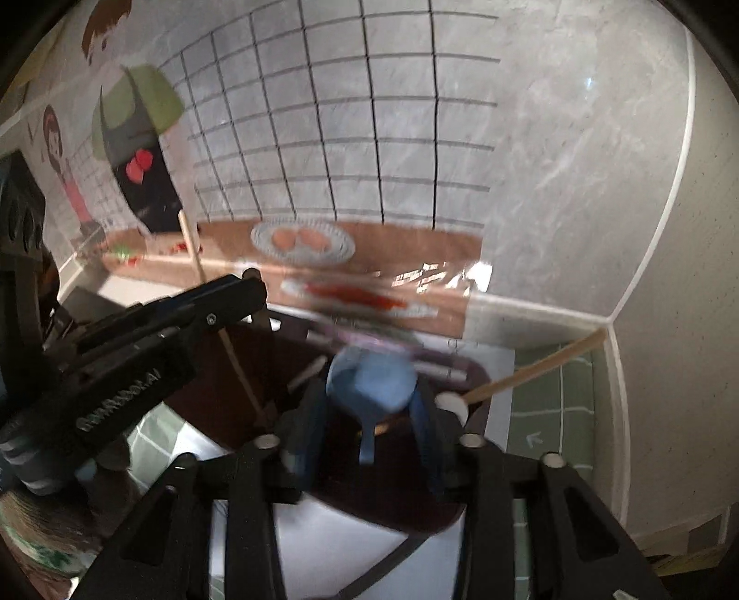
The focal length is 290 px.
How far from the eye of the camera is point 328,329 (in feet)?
0.554

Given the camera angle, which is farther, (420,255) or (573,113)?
(420,255)

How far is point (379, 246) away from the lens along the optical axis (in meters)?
0.237

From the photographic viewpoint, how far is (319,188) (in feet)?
0.688

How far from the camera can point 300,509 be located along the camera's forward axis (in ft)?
0.603

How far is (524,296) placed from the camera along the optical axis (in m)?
0.224

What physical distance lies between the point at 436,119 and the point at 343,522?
0.953 feet

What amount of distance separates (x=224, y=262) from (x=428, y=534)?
0.345 m

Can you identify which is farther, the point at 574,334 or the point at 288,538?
the point at 574,334

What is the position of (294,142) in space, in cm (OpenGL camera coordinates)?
(-5.6, 13.0, -18.3)

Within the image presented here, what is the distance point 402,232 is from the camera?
22.0cm

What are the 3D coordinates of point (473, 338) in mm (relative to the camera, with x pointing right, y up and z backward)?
(102, -24, -264)

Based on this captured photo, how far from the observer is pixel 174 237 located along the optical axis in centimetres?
32.0

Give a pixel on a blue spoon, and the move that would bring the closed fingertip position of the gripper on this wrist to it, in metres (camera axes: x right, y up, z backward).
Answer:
[370, 383], offset (0.000, 0.009, 0.022)

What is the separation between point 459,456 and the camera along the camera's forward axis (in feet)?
0.240

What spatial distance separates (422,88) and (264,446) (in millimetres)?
195

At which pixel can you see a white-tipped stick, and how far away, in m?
(531,369), 0.109 m

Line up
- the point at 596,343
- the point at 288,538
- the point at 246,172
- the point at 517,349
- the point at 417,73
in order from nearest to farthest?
the point at 596,343 → the point at 417,73 → the point at 288,538 → the point at 246,172 → the point at 517,349

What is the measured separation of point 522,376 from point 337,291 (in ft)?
0.670
